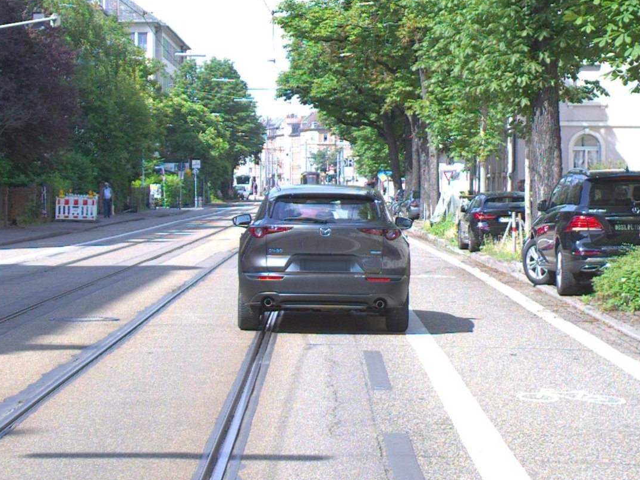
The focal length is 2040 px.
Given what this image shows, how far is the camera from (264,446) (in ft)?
39.4

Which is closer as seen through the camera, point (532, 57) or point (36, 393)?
point (36, 393)

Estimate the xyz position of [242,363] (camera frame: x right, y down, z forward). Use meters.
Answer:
(-0.64, 1.03, 17.14)

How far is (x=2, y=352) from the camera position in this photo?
60.3 ft

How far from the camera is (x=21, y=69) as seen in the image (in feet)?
234

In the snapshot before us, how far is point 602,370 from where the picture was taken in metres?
17.3

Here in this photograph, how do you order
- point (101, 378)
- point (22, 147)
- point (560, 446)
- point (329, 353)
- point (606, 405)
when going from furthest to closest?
point (22, 147) → point (329, 353) → point (101, 378) → point (606, 405) → point (560, 446)

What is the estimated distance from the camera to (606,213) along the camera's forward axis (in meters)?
27.9

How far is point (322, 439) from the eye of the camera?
1227cm

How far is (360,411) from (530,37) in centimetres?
2393

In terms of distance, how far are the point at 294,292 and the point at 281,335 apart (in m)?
0.44

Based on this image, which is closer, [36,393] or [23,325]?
[36,393]

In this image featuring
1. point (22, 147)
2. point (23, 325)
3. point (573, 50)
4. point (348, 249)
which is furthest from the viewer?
point (22, 147)

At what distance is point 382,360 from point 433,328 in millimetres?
4169

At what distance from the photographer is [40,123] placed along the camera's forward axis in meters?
72.9

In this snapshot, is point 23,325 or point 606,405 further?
point 23,325

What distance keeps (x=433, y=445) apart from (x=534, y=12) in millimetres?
25160

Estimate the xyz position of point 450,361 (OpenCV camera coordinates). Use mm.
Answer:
(1134, 1048, 17678)

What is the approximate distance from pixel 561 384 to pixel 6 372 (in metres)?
4.46

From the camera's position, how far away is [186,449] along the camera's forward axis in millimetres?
11826

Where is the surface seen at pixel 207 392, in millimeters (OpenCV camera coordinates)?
(-815, 1106, 14869)

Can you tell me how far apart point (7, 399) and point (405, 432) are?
330 cm

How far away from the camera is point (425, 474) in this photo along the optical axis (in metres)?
10.9
